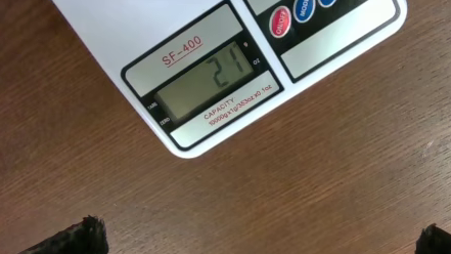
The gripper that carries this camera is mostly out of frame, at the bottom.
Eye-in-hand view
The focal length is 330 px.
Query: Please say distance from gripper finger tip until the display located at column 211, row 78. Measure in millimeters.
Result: The gap is 105 mm.
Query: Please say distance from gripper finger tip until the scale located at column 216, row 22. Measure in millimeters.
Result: The gap is 115 mm.
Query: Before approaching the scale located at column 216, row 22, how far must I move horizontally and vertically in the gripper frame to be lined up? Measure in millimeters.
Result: It's 25 mm to the left and 45 mm up in the gripper's frame.
